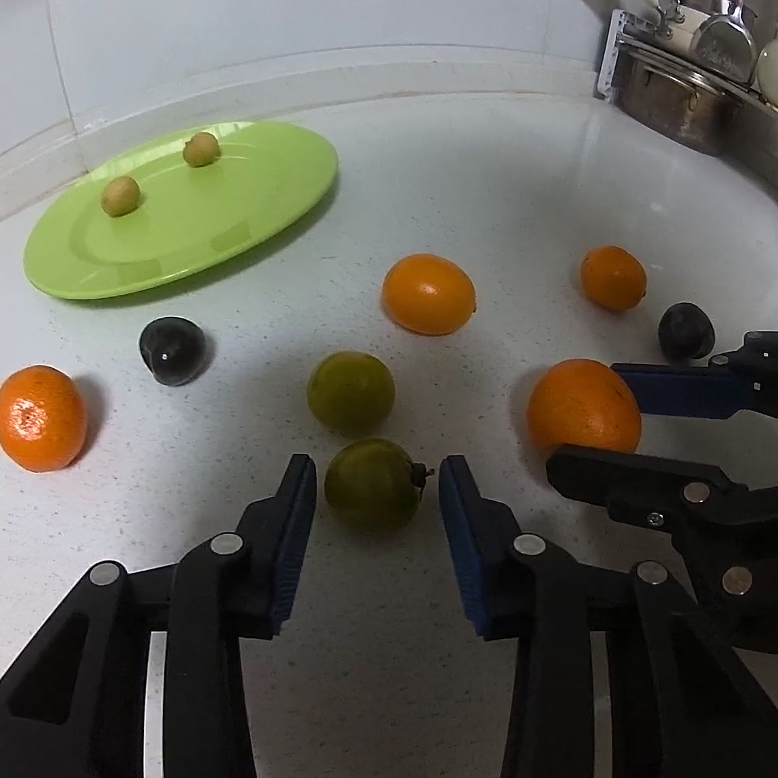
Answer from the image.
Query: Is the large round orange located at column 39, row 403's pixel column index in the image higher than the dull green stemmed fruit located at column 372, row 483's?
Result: No.
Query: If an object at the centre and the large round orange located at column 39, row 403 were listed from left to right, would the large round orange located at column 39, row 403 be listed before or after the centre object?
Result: Before.
